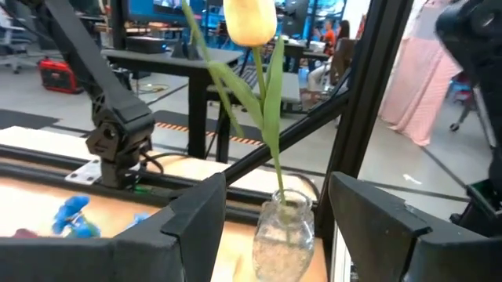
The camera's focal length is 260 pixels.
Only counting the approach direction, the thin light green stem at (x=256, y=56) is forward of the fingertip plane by 9.6 centimetres.
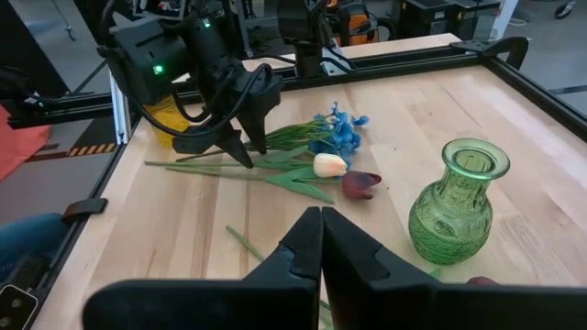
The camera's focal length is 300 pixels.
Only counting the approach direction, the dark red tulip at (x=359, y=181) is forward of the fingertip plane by 25.9 centimetres.
